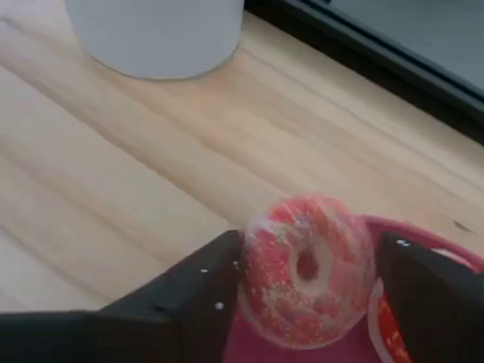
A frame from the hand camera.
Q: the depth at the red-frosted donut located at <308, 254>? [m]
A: 0.106 metres
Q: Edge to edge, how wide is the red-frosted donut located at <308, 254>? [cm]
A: 4.1 centimetres
